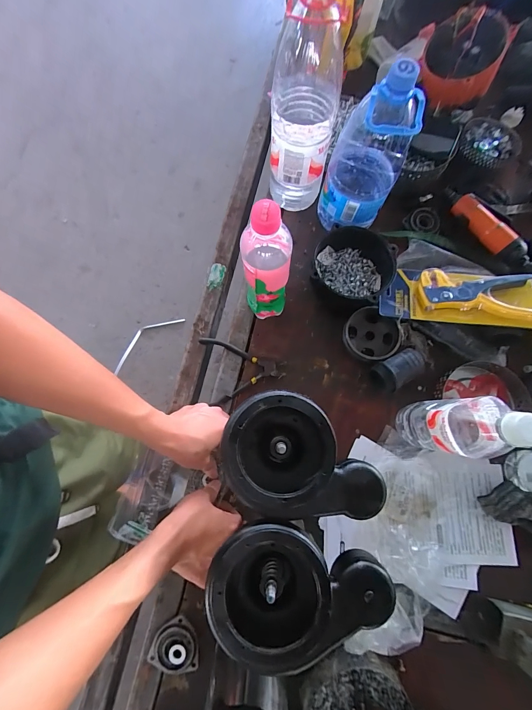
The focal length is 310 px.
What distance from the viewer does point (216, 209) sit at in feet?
5.157

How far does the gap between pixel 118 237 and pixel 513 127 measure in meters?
1.497

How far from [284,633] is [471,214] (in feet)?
2.209

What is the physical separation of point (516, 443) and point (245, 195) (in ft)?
1.808

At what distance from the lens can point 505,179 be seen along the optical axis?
0.595m

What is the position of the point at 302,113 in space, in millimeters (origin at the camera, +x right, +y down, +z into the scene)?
(55, -359, 469)

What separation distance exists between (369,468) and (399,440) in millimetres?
212

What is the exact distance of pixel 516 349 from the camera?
1.741ft

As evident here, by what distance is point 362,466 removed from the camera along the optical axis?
12.52 inches

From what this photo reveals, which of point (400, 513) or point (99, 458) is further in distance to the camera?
point (99, 458)

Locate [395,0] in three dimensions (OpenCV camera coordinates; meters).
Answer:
(0.293, -0.801, 0.712)

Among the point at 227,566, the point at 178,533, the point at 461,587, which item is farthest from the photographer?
the point at 461,587

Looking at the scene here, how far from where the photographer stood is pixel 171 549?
0.327 m

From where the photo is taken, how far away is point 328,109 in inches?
17.21

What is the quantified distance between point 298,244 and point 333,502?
44.8cm

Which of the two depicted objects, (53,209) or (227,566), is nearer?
(227,566)

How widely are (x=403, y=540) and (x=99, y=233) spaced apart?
5.562 feet

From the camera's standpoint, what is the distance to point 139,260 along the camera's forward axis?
149.4 centimetres

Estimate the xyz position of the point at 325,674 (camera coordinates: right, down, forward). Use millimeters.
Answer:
(78, 416, 410)

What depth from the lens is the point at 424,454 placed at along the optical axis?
19.23 inches

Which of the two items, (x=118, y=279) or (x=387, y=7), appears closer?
(x=387, y=7)

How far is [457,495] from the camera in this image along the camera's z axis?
0.477 m

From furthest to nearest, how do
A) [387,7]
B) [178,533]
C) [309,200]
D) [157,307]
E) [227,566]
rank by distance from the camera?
[157,307] > [387,7] > [309,200] > [178,533] > [227,566]
